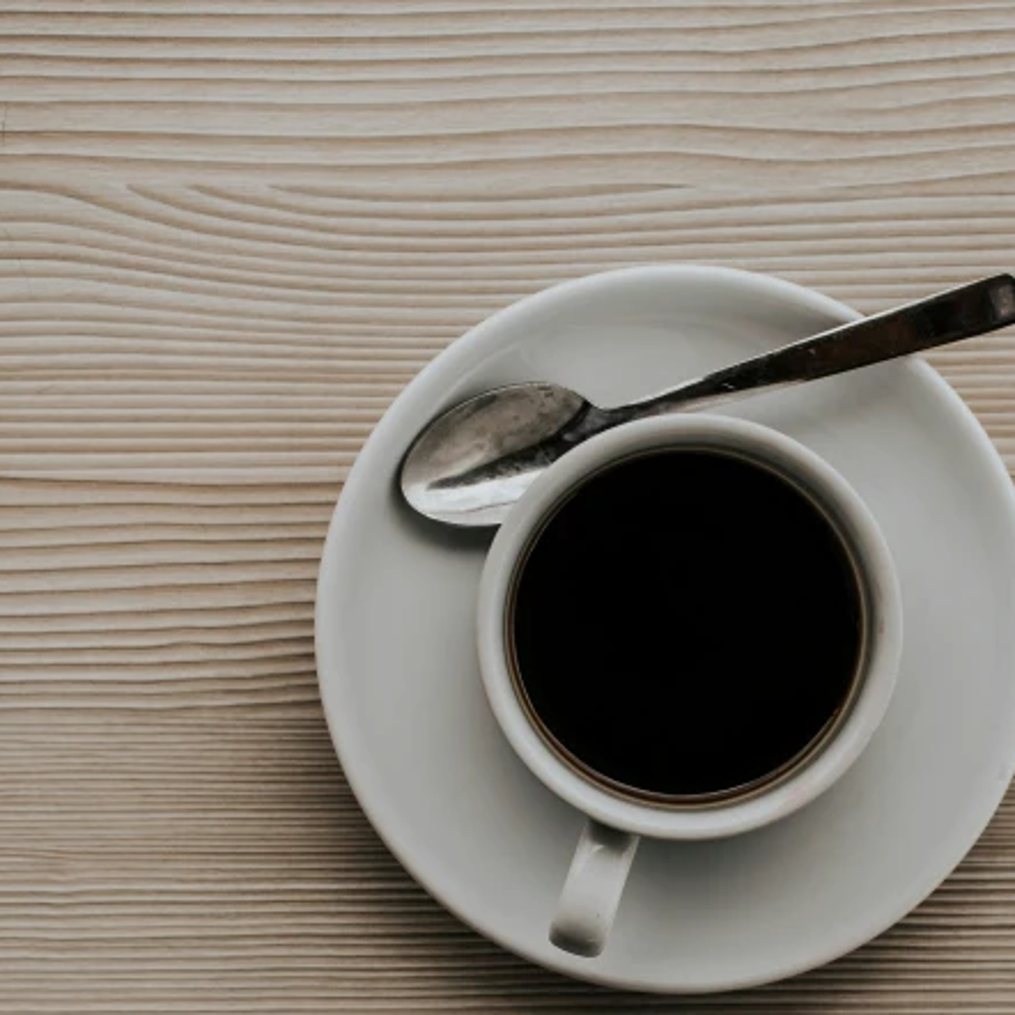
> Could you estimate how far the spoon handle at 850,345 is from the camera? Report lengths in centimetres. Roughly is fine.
Maybe 42 cm.
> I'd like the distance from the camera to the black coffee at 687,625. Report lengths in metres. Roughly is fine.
Somewhere near 0.42 m.
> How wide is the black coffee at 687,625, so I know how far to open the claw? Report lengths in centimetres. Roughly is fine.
Maybe 7 cm.
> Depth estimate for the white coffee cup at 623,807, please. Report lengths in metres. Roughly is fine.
0.40 m.
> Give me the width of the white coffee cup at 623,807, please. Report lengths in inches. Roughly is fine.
Something like 3 in.
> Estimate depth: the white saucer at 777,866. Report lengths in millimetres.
Close to 430 mm.
